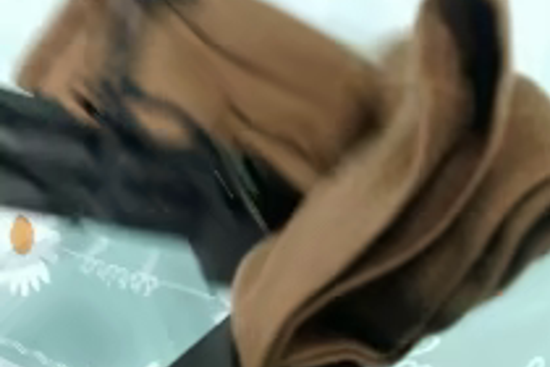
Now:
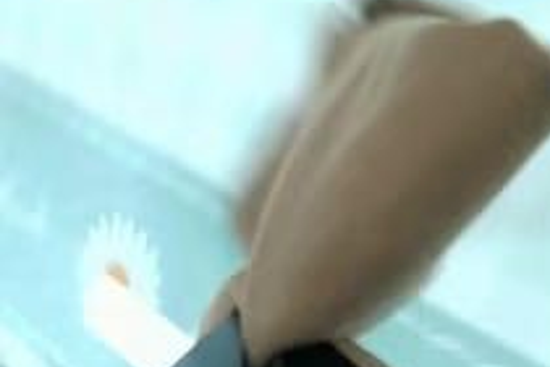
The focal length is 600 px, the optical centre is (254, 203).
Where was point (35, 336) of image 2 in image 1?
out of view
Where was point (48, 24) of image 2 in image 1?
out of view
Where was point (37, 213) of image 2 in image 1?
out of view
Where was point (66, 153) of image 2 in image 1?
out of view
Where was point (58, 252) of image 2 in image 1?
out of view
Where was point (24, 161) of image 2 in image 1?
out of view
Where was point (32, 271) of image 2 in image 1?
out of view
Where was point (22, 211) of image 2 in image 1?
out of view
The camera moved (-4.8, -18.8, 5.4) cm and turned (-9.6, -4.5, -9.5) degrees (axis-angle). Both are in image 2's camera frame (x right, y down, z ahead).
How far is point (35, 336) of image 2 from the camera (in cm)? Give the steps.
Match in image 1: out of view, so can't triangulate
Estimated depth ≈ 68.1 cm
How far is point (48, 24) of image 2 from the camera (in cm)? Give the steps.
Match in image 1: out of view, so can't triangulate
Estimated depth ≈ 64.2 cm
